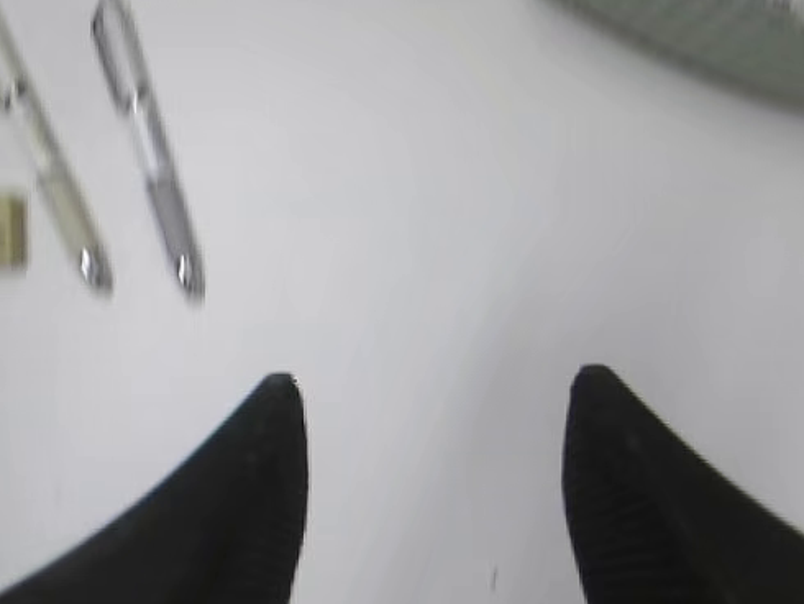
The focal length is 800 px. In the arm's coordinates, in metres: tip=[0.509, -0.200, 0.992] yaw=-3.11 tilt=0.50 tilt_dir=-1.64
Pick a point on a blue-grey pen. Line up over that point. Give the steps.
Blue-grey pen: pixel (115, 35)
Going straight down, the gripper lands at: (403, 366)
Gap right in the image ≈ -0.115 m
Gap up in the image ≈ 0.133 m
Image right, in the arm's axes = (cos(yaw), sin(yaw)) = (cos(-3.11), sin(-3.11)) = (-1.000, -0.032)
Image up, in the arm's axes = (-sin(yaw), cos(yaw)) = (0.032, -1.000)
Move = gap right × image right + gap up × image up = -0.115 × (-1.000, -0.032) + 0.133 × (0.032, -1.000) = (0.119, -0.129) m
Target = tip + move = (0.509, -0.200) + (0.119, -0.129) = (0.628, -0.329) m
Length of the move = √(0.119² + (-0.129)²) = 0.176 m
Lined up before the move (within 0.02 m)? 0.176 ≥ 0.02, so no
